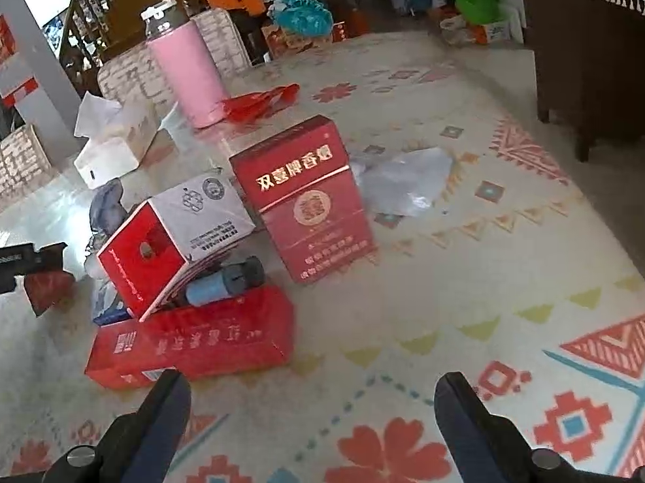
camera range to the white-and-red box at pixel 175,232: 0.185 metres
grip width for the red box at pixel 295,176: 0.053 metres
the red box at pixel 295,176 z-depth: 0.197 metres
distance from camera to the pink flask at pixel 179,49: 0.421 metres
